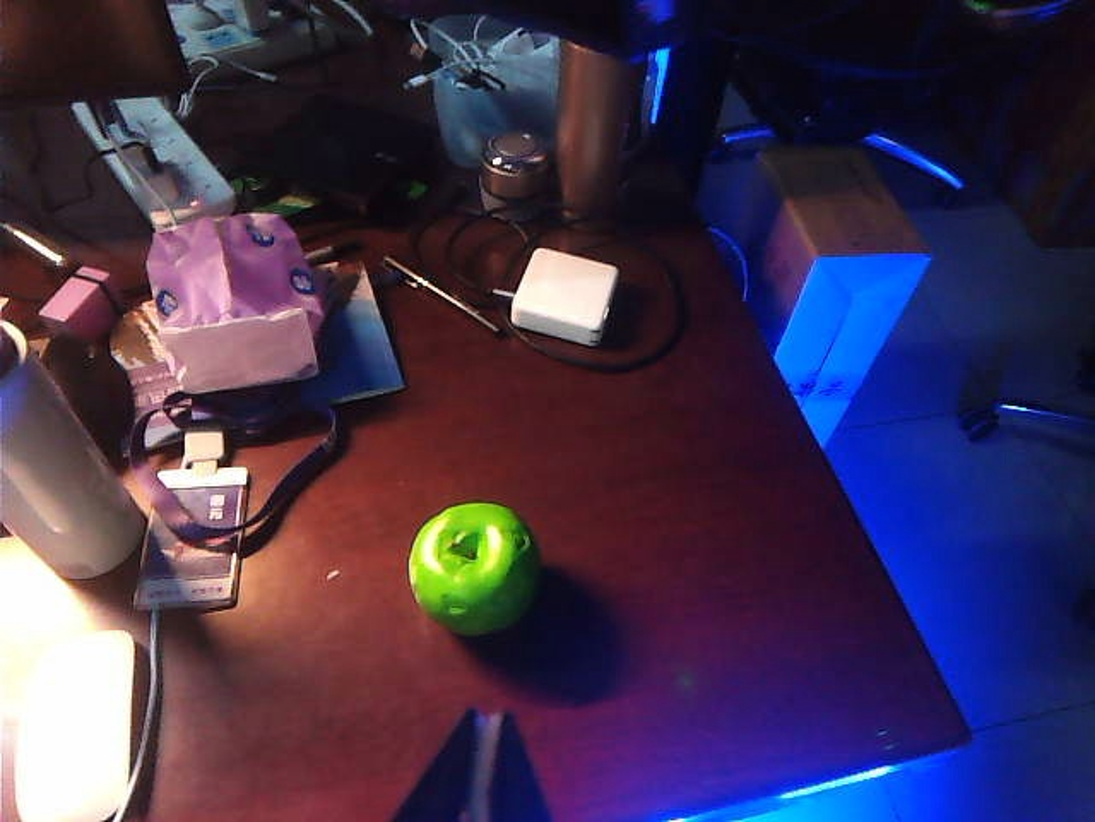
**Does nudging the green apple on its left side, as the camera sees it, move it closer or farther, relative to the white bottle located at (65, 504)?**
farther

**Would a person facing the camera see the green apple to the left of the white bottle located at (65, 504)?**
yes

